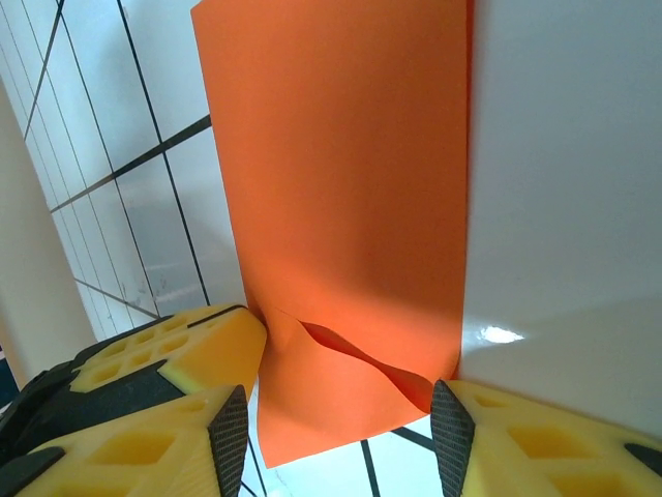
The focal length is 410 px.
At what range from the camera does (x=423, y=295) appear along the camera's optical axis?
0.091m

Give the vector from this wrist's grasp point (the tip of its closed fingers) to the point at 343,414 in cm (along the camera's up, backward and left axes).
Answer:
(-1.7, -3.6, -0.2)

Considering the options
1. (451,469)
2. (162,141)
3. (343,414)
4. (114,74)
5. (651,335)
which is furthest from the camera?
(114,74)

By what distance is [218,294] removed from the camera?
0.608 ft

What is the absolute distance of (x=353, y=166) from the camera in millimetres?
95

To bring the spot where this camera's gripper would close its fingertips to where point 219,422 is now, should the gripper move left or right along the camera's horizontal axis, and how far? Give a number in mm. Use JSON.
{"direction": "left", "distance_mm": 23}

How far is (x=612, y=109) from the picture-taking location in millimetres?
56

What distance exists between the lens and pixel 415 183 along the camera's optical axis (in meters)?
0.084

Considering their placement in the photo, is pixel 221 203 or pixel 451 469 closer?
pixel 451 469

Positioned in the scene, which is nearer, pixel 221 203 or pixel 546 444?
pixel 546 444

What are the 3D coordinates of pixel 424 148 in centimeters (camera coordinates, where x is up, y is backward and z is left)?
(2.0, -8.0, -1.8)

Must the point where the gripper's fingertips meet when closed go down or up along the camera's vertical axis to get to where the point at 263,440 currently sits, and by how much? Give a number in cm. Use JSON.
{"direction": "down", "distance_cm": 5.2}

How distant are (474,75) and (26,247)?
70.0 cm

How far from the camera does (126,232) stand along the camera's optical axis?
0.279 metres

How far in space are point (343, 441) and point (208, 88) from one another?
0.408ft

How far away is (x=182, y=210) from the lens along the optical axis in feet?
0.619

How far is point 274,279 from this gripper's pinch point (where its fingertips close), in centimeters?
5.5

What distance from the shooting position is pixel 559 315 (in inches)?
2.77

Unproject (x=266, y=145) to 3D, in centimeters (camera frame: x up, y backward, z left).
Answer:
(3.1, -11.8, 1.9)

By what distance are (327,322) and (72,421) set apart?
0.265ft

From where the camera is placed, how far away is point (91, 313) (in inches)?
22.32

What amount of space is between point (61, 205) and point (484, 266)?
0.530 metres

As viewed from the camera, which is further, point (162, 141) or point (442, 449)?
point (162, 141)

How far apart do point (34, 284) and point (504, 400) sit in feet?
2.295

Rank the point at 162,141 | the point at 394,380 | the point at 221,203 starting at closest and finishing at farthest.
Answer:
the point at 394,380
the point at 221,203
the point at 162,141

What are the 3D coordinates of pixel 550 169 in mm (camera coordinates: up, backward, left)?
(13, -64, -35)

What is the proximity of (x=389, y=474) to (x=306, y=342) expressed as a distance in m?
0.048
